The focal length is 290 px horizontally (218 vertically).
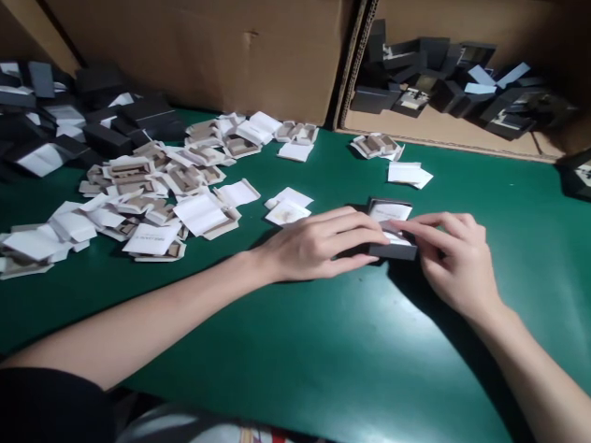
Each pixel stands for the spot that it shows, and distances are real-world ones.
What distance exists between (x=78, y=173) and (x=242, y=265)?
0.297 metres

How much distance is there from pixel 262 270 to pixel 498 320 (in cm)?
21.1

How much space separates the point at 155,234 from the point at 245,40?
297 mm

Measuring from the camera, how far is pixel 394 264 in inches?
12.67

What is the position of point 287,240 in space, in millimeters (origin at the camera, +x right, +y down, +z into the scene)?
(-8, 23, 289)

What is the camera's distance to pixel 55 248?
295mm

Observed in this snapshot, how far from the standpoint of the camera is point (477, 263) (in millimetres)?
271

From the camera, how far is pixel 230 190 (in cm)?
36.6

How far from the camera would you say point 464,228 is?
0.955 ft

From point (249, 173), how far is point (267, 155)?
46mm

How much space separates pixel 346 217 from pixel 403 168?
179 millimetres

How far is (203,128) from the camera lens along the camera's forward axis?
0.393m

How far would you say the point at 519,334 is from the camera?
26.6 centimetres

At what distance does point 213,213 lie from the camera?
0.330m

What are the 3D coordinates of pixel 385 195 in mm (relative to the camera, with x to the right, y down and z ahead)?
(117, -46, 379)

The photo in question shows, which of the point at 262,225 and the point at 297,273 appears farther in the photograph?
the point at 262,225

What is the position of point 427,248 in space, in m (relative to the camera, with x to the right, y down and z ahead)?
(0.131, 0.034, 0.299)

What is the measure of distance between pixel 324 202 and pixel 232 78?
24.7cm

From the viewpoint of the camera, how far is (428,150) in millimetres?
418

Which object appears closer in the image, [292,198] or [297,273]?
[297,273]
